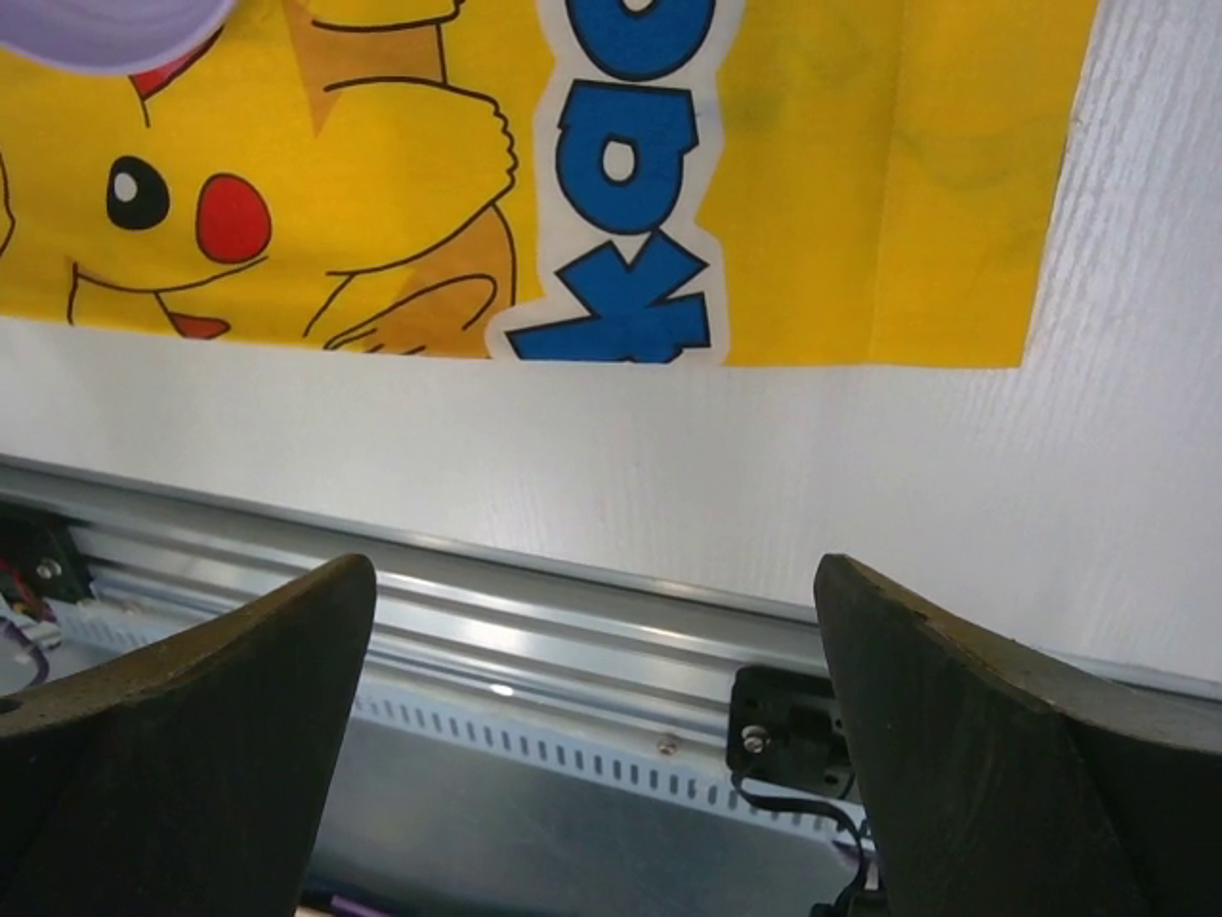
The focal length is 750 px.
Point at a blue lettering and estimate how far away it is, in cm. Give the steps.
Pixel: (634, 323)
Endpoints: (609, 243), (609, 360)
Apparent span = 360 − 243 = 117 px
Actual span ≈ 4.2 cm
Depth = focal length × actual span ÷ apparent span = 750 × 4.2 ÷ 117 = 26.9 cm
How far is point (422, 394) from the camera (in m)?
0.311
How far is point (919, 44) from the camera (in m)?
0.193
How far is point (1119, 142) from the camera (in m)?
0.192
